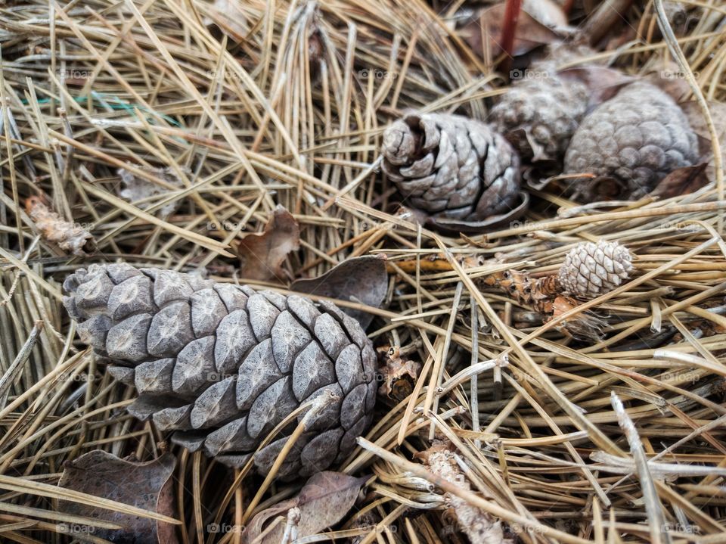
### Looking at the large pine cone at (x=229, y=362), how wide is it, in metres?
0.04 m

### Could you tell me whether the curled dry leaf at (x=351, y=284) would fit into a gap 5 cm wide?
yes

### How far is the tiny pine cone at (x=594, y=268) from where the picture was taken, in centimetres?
16 cm

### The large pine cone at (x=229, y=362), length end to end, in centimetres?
8 cm

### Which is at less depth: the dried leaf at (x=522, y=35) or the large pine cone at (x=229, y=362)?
the large pine cone

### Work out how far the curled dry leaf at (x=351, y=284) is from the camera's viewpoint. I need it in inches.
8 in

